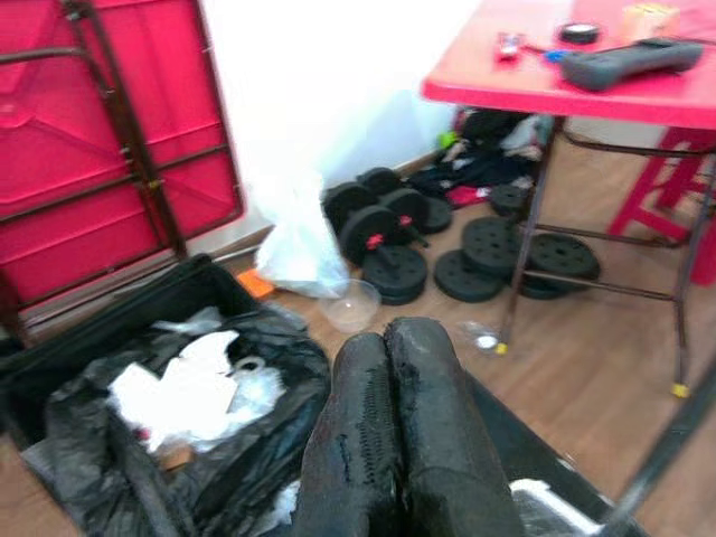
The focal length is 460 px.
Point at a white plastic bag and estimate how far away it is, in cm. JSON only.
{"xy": [299, 257], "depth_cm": 123.8}
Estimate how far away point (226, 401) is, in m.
0.820
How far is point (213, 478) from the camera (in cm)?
72.6
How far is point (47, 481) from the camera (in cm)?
66.7
